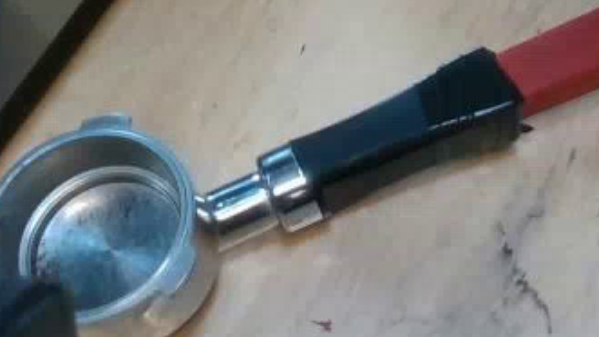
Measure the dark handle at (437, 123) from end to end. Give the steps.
Actual size ≈ 7.0 cm
Opposite edges: (309, 187), (515, 85)
Size in the image = √((515 − 309)² + (187 − 85)²) = 230 px
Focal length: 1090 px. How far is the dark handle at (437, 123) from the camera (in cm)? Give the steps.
Depth = focal length × actual size ÷ size in the image = 1090 × 7.0 ÷ 230 = 33.2 cm
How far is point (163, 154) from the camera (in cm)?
31.1
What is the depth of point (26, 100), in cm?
37.7
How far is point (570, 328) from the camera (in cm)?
32.5
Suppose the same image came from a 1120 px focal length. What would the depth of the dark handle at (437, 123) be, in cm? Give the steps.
Depth = focal length × actual size ÷ size in the image = 1120 × 7.0 ÷ 230 = 34.1 cm
